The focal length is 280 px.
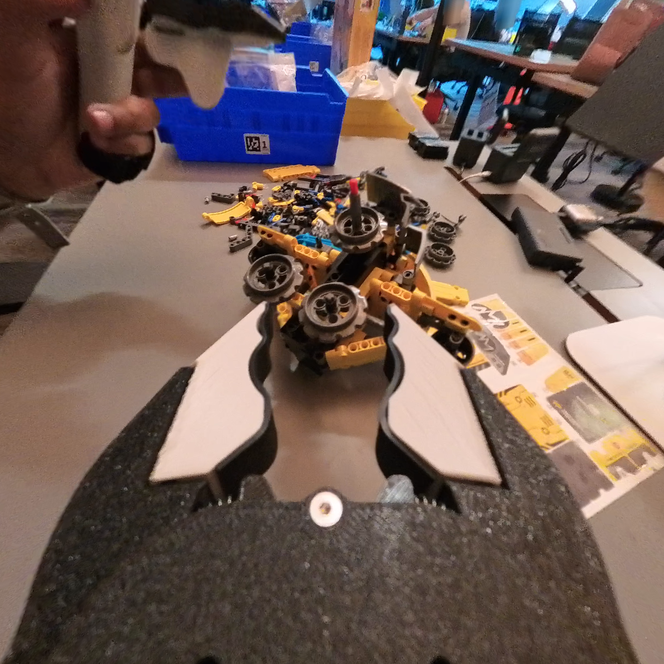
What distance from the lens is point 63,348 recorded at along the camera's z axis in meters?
0.23

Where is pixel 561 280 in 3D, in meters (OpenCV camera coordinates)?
(0.292, -0.065, 0.354)

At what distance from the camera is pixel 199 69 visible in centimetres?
20.3

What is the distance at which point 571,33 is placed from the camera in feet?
7.15

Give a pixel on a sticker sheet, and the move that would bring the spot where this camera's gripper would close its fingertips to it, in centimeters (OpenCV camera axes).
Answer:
[538,395], offset (17.9, 6.9, 8.9)

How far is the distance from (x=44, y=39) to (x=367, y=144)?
556 millimetres

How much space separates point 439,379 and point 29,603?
0.455ft

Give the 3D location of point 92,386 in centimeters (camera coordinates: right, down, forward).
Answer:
(-17.9, 4.1, 20.8)

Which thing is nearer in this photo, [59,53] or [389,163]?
[59,53]

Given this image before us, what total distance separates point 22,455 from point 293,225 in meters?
0.32

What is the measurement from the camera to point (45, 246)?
1360mm

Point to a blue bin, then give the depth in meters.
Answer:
(251, 118), 0.433 meters

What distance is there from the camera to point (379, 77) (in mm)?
621

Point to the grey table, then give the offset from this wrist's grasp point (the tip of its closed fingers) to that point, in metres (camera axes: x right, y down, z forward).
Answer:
(144,323), offset (-0.169, 0.007, 0.097)

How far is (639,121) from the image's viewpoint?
22.7cm

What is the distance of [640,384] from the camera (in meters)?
0.26

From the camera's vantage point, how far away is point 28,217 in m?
0.21

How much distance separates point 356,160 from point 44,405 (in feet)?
1.89

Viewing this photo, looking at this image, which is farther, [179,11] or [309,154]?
[309,154]

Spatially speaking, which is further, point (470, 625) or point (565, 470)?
point (565, 470)
